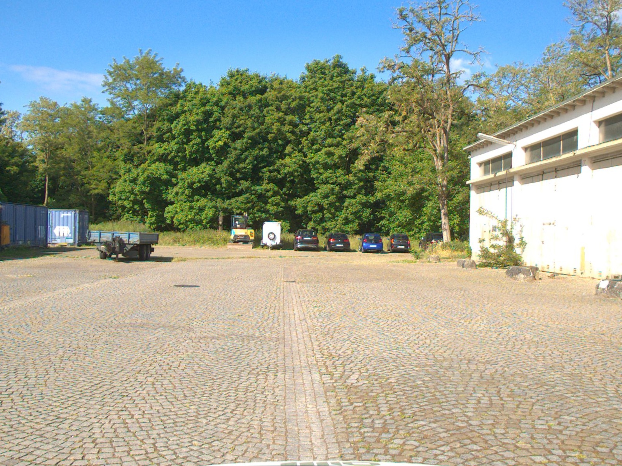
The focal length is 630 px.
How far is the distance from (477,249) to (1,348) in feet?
89.6

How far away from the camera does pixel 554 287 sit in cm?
1754

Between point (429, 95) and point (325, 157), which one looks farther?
point (325, 157)

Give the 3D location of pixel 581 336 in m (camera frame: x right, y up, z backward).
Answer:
(3.89, -1.42, -9.12)

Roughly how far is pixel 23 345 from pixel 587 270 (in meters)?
17.6

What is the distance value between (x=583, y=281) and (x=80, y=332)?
15716 millimetres

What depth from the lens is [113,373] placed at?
6637 mm

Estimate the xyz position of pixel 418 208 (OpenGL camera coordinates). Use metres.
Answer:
(10.13, 2.24, -59.68)

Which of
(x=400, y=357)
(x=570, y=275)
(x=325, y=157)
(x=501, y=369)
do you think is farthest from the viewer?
(x=325, y=157)

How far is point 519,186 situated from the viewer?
2635 cm

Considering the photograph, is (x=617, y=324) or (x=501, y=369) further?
(x=617, y=324)

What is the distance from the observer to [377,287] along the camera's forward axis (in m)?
17.9

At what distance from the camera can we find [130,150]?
63360 mm

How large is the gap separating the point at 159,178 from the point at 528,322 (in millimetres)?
53606

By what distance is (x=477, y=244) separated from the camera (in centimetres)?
3221

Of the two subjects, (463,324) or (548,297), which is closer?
(463,324)

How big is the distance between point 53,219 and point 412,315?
39977 mm

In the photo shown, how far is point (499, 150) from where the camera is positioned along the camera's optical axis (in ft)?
94.1

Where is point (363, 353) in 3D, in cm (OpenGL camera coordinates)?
(67, -148, -807)

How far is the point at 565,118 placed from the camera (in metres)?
22.0

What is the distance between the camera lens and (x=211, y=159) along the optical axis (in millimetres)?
61184

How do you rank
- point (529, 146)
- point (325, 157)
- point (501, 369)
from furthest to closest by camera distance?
point (325, 157) → point (529, 146) → point (501, 369)

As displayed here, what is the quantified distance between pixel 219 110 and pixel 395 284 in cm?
4585
